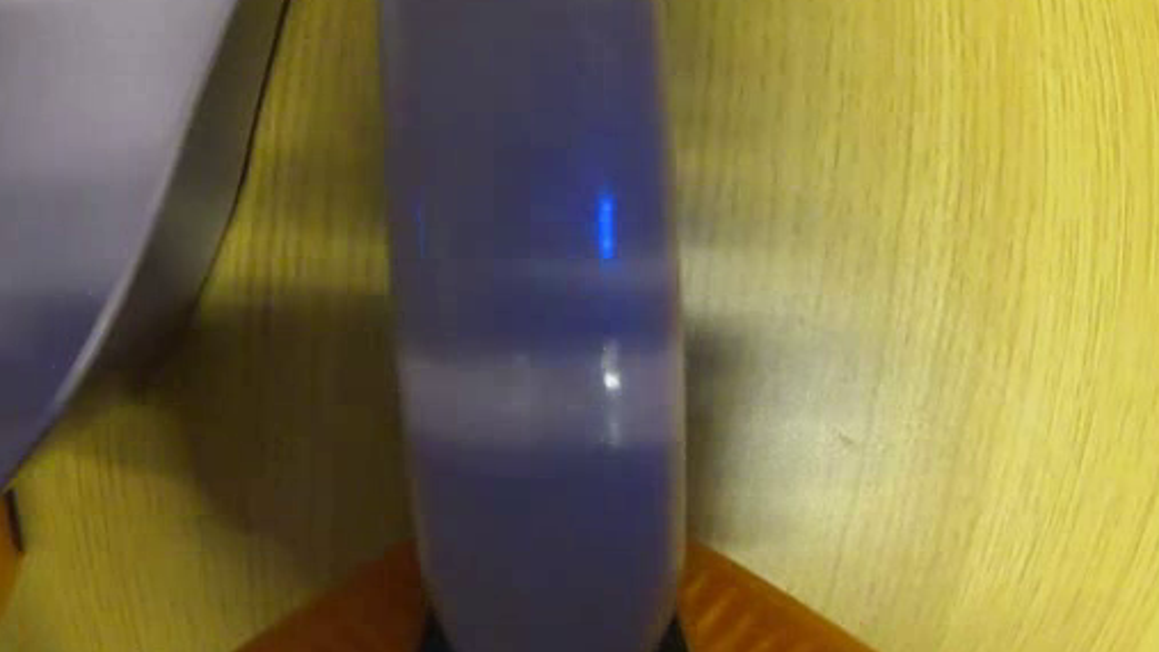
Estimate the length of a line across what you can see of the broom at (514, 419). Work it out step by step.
True size ≈ 3.6 cm
Edge pixels: (405, 429), (685, 406)
Size in pixels = √((685 − 405)² + (429 − 406)²) = 281 px
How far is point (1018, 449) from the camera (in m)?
0.129
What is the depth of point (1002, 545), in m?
0.131
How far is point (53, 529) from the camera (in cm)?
14.5
